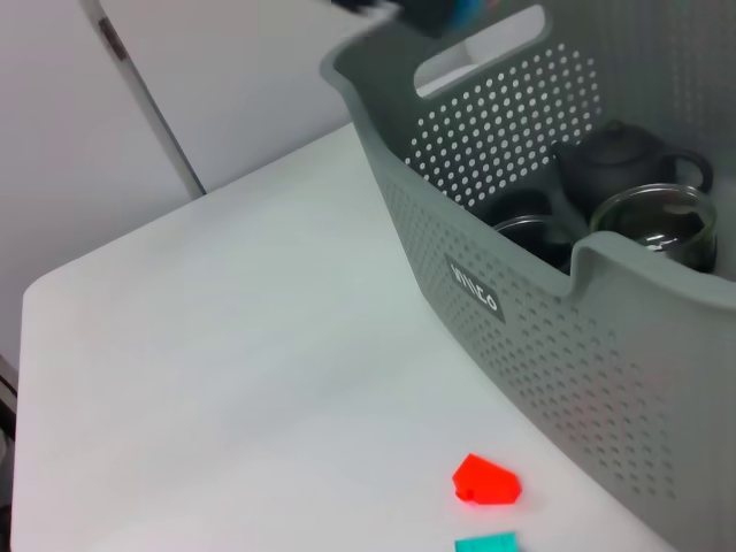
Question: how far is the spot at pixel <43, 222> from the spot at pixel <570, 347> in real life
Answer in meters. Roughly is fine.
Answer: 0.68

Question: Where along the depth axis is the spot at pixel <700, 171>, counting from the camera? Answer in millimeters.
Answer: 526

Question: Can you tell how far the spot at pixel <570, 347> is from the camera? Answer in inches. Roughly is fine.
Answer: 12

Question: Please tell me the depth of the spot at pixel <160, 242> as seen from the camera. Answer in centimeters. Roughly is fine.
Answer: 75

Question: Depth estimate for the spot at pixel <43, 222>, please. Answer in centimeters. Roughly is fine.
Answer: 79

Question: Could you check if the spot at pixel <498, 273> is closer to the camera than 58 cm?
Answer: Yep.

